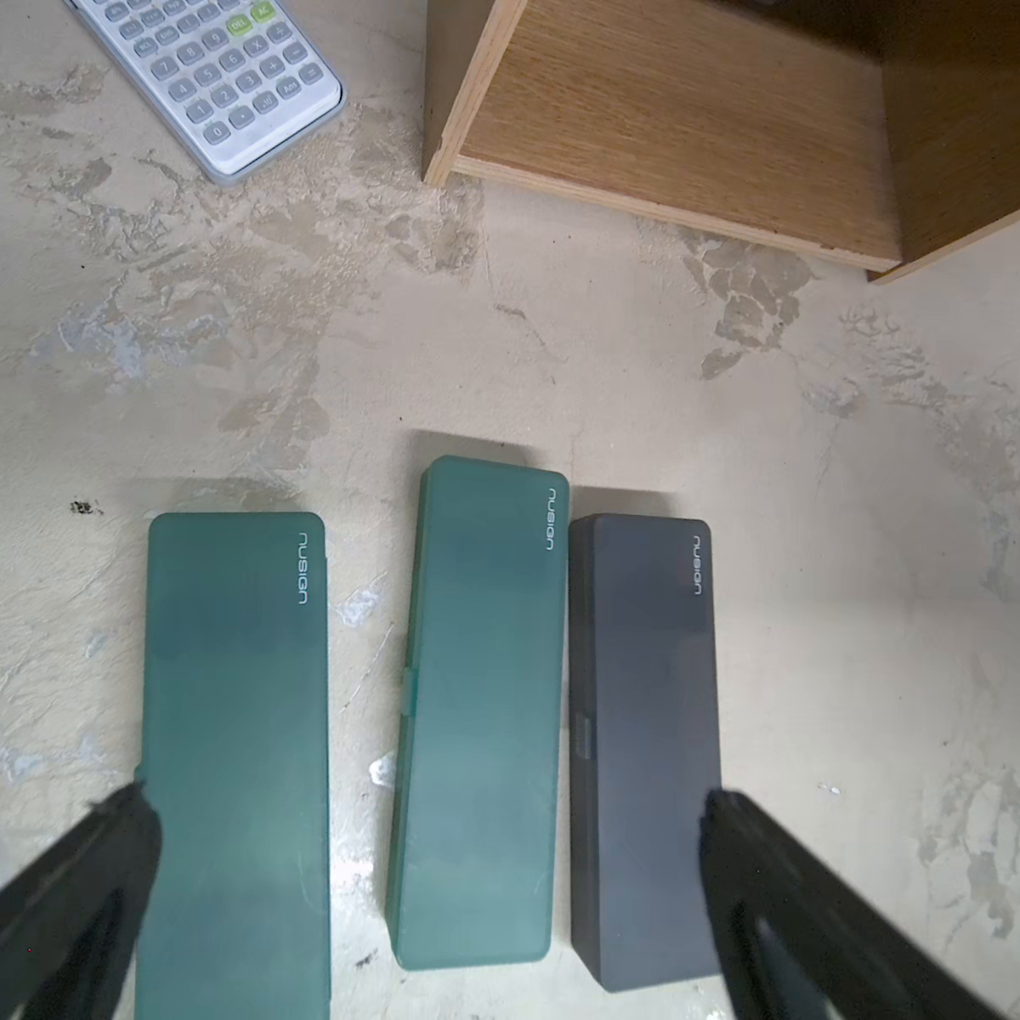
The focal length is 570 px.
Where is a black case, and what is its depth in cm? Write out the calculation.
Location: (643, 720)
Opposite edges: (571, 753), (719, 751)
Size in the image = √((719 - 571)² + (753 - 751)²) = 148 px
Real size ≈ 7.3 cm
Depth = focal length × real size / size in the image = 570 × 7.3 / 148 = 28.1 cm
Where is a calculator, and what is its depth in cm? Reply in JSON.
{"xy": [235, 79], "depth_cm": 25.8}
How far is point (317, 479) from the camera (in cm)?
26.2
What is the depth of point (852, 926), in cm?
6.7
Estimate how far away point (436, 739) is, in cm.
23.7
